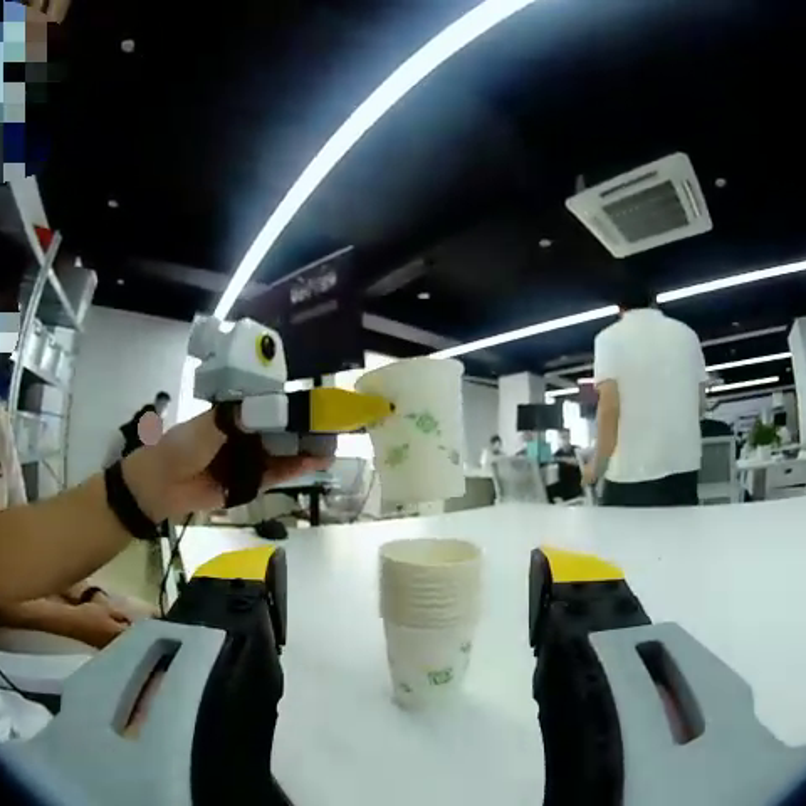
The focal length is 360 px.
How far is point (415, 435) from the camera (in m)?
0.21
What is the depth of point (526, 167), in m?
2.03
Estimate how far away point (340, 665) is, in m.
0.24
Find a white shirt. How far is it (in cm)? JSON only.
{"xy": [648, 353], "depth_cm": 107.9}
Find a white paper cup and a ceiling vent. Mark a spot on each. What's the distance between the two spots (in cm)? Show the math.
White paper cup: pixel (418, 440), depth ≈ 20.7 cm
Ceiling vent: pixel (645, 209), depth ≈ 181.0 cm
Difference in the image plane ≈ 213.1 cm
Depth difference = 181.0 − 20.7 = 160.3 cm
Distance = √(difference in the image plane² + depth difference²) = √(213.1² + 160.3²) = 266.7 cm
